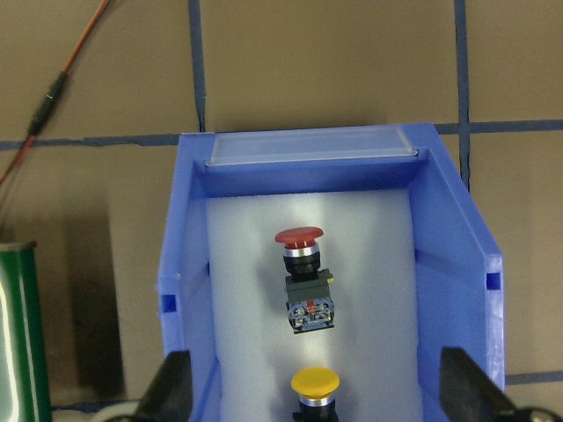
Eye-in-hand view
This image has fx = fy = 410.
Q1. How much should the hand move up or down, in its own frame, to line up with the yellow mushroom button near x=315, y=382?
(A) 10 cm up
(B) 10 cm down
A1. B

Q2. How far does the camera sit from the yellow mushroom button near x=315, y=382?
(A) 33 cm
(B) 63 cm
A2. A

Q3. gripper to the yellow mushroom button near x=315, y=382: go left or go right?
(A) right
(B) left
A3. A

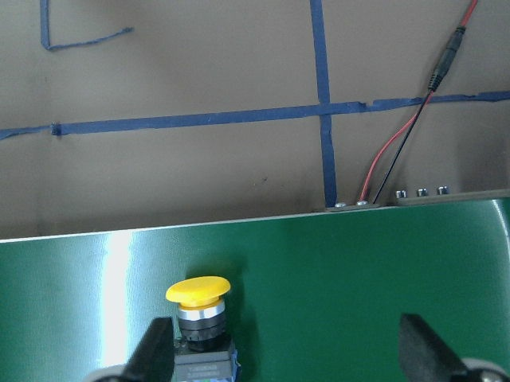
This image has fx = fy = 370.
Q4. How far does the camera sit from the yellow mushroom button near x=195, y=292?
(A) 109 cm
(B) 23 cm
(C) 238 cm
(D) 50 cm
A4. B

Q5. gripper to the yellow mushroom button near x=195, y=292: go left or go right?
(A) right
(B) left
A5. B

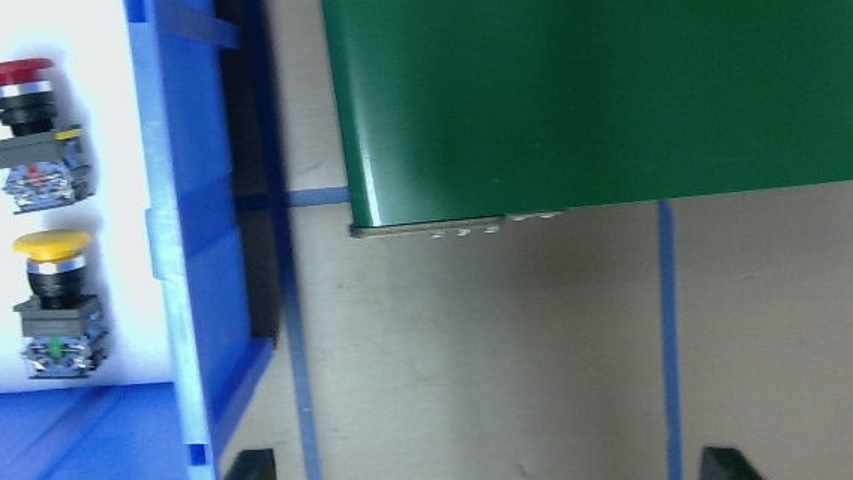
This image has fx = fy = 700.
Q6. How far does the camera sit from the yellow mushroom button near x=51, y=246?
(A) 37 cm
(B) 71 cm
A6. A

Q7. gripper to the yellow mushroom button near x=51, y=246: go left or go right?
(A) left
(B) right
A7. A

